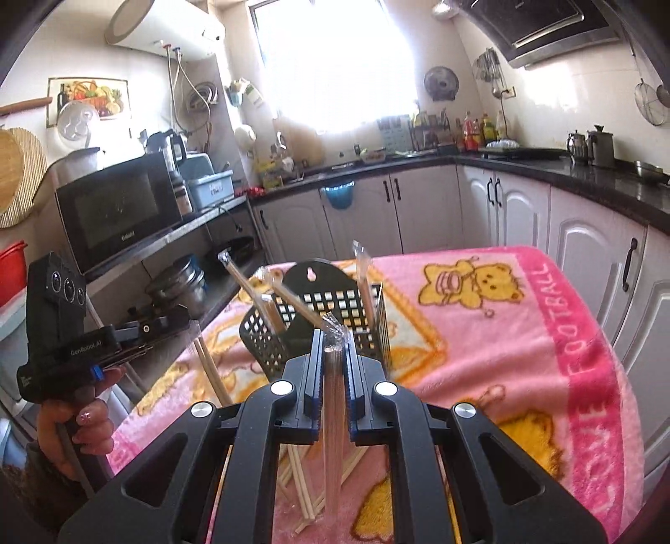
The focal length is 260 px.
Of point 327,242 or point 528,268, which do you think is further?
point 327,242

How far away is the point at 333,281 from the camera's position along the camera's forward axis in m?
0.322

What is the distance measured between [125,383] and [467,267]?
3.379 ft

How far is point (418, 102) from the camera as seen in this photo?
155.5cm

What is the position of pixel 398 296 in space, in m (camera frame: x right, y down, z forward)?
(0.127, 0.041, 0.487)

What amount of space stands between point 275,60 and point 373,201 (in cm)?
156.1

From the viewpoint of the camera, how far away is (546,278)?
0.382 metres

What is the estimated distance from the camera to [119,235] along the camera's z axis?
1.760 feet

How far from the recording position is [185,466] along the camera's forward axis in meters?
0.042

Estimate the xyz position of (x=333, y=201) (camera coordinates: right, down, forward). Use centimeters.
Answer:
(0.6, -40.2, 136.5)

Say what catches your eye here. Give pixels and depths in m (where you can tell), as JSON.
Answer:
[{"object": "dark green perforated basket", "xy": [307, 280], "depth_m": 0.331}, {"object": "pink blanket-covered table", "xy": [482, 335], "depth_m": 0.330}, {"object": "black counter", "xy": [586, 176]}, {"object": "microwave", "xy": [117, 209], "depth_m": 0.526}]

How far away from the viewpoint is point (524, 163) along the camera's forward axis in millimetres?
661

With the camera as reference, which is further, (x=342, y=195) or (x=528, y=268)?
(x=342, y=195)

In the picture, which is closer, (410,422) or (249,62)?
(410,422)

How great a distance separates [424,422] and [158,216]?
0.845m

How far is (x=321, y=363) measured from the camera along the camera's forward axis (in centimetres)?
9.7

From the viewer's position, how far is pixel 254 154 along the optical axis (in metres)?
1.823

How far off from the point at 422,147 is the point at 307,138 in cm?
86.7
